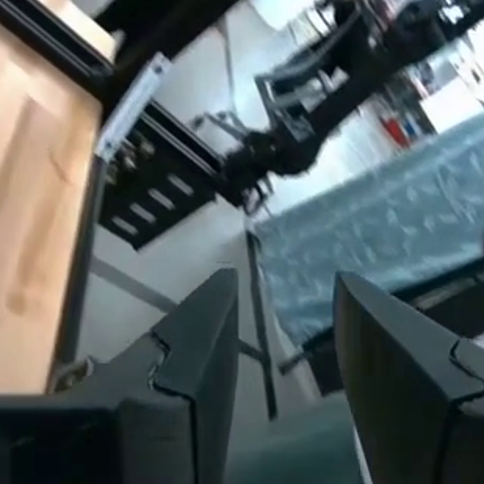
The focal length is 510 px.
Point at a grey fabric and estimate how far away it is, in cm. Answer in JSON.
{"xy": [393, 227], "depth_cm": 244.1}
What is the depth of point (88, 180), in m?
0.585
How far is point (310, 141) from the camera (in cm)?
76.6
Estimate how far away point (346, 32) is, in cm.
282.7
